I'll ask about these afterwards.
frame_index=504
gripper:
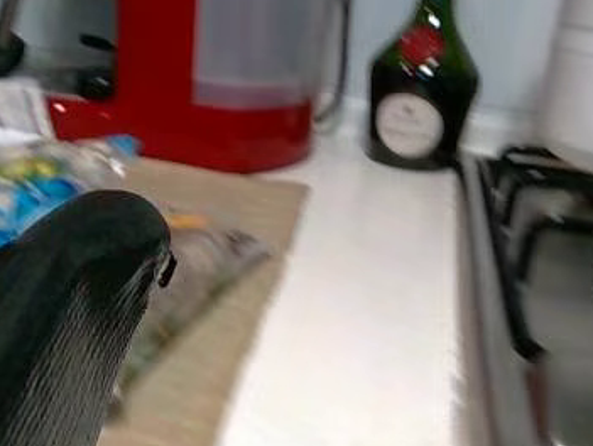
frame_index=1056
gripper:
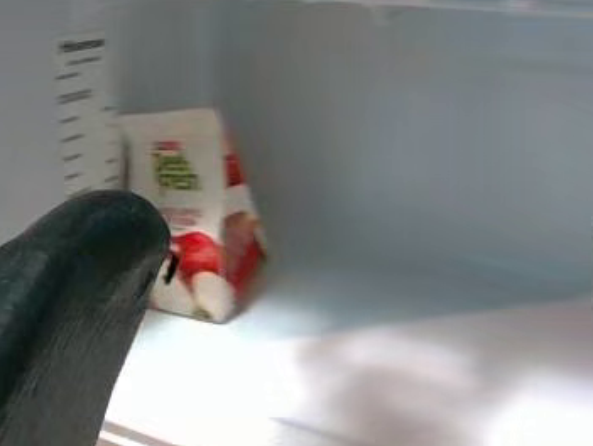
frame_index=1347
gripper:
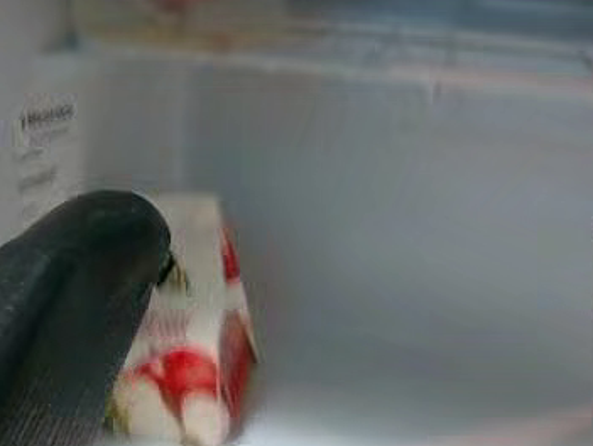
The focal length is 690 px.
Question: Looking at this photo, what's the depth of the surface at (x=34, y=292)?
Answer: 0.070m.

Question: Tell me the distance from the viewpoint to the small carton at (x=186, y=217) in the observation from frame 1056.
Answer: 0.383m.

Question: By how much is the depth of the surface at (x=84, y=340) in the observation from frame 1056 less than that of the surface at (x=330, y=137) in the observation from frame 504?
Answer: 0.587m.

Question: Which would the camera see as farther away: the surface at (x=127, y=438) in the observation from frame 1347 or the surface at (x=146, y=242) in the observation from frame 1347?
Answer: The surface at (x=127, y=438) in the observation from frame 1347.

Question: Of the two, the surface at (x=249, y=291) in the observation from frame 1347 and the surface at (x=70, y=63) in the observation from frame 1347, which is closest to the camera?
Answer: The surface at (x=70, y=63) in the observation from frame 1347.

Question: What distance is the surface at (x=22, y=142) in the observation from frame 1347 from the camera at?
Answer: 0.282m.

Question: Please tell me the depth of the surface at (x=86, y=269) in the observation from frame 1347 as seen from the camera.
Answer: 0.079m.

